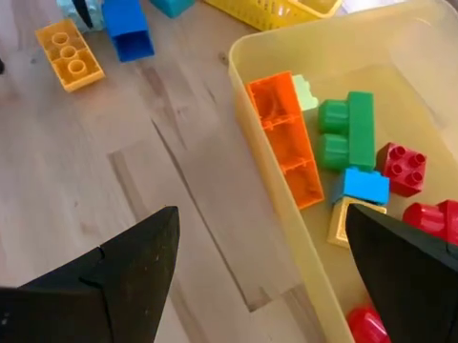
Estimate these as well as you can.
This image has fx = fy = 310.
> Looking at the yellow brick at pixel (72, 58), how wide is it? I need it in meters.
0.032 m
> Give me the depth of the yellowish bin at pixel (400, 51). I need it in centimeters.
28.7 cm
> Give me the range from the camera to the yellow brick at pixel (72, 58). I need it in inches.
9.7 in
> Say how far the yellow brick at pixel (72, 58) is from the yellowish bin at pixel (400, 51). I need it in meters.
0.287 m
